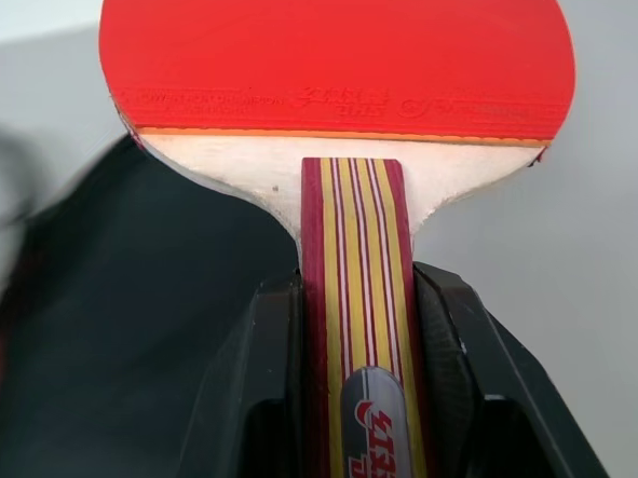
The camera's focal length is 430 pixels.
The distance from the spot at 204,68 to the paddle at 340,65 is 3.7 cm.
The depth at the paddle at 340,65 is 11.8 cm.
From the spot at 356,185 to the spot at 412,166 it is 1.9 cm.
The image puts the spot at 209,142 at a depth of 10.9 cm.
